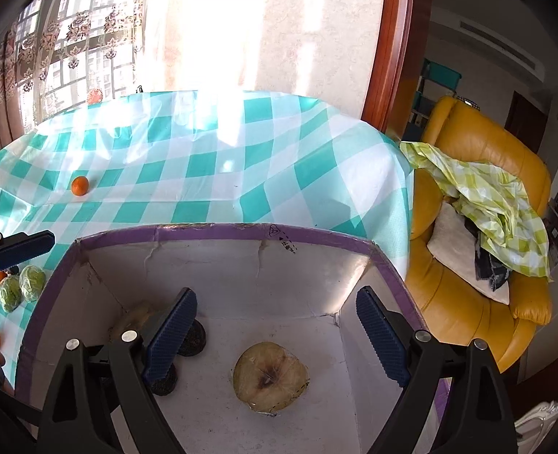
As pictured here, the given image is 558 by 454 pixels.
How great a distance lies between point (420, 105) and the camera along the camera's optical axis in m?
2.719

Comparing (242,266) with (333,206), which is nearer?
(242,266)

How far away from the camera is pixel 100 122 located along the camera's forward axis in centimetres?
37.3

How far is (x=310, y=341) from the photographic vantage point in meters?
0.204

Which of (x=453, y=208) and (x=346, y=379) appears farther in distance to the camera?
(x=453, y=208)

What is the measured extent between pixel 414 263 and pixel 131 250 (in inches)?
27.18

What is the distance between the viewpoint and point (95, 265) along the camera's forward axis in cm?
13.9

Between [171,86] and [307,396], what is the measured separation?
1090 millimetres

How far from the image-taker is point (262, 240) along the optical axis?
0.164m

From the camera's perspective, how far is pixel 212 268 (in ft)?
0.570

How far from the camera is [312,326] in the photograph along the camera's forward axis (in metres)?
0.216

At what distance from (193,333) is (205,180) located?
10.81 inches

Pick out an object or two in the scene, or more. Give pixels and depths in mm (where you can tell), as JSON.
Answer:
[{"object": "teal checked tablecloth", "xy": [203, 171], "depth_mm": 385}, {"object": "yellow armchair", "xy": [475, 299]}, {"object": "small orange", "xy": [80, 186]}, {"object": "film-wrapped yellow fruit", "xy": [270, 377]}, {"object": "green checked cloth", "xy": [493, 208]}, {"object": "cardboard box", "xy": [210, 233], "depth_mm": 154}]

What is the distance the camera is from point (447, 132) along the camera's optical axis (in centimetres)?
79.0

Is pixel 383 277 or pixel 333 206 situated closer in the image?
pixel 383 277

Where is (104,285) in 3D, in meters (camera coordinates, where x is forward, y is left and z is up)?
(0.156, 0.162, -0.054)

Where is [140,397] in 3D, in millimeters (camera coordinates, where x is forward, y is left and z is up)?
(39, 38, -46)

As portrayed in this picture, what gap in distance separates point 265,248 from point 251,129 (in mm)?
316
